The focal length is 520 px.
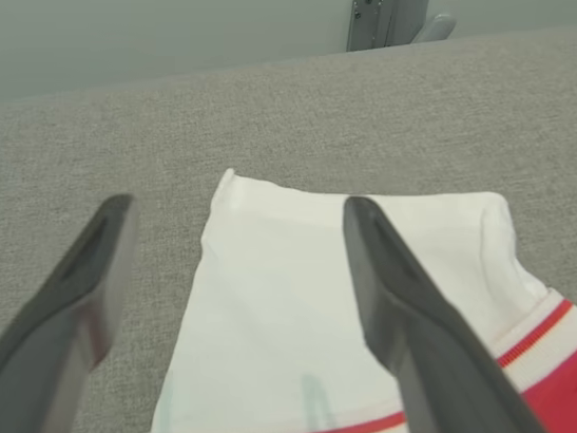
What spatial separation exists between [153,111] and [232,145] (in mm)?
57

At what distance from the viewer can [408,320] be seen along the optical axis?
0.260 feet

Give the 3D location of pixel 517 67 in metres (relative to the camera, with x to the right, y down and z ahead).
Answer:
(0.134, -0.088, 0.314)

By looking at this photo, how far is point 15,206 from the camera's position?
0.749 ft

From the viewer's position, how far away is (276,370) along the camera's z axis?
183 millimetres

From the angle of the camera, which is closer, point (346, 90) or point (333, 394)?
point (333, 394)

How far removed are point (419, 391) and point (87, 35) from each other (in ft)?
1.92

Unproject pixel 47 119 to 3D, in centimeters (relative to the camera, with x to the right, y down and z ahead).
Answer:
(-13.6, -5.5, 27.6)

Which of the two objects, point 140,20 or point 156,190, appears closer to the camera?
point 156,190

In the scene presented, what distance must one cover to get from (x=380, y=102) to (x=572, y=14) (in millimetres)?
575

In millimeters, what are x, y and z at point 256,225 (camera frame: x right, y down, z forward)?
(-13, 4, 220)

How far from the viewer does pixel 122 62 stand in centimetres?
59.1

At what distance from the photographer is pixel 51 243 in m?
0.21

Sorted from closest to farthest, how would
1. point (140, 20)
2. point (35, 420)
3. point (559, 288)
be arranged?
point (35, 420)
point (559, 288)
point (140, 20)

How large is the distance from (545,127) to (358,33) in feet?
1.38

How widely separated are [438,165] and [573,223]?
0.06m

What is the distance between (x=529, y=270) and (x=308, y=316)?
9.0cm

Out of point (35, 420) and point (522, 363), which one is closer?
point (35, 420)

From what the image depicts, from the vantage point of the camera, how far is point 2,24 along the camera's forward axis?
51.5 cm

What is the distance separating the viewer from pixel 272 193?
0.23 m

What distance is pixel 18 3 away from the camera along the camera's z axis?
50.2cm

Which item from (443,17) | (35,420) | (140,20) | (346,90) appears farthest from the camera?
(443,17)

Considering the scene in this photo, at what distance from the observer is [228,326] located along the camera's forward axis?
7.56 inches
